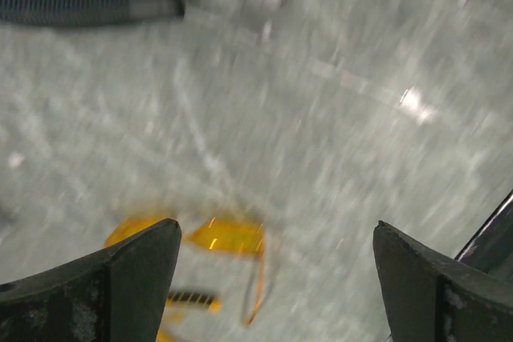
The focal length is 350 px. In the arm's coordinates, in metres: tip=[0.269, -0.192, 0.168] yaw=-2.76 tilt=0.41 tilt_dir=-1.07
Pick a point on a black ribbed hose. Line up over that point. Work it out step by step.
Black ribbed hose: at (103, 8)
Going straight down, the gripper lands at: (292, 119)
Error right in the image ≈ -0.129 m
Error up in the image ≈ 0.083 m
Image right, in the arm's axes = (cos(yaw), sin(yaw)) = (cos(-2.76), sin(-2.76)) = (-0.928, -0.372)
Image up, in the arm's axes = (-sin(yaw), cos(yaw)) = (0.372, -0.928)
Move = error right × image right + error up × image up = -0.129 × (-0.928, -0.372) + 0.083 × (0.372, -0.928) = (0.151, -0.029) m
New position = tip + move = (0.269, -0.192) + (0.151, -0.029) = (0.420, -0.221) m
Length of the move = √(0.151² + (-0.029)²) = 0.154 m
Lined up before the move (within 0.02 m)? 0.154 ≥ 0.02, so no
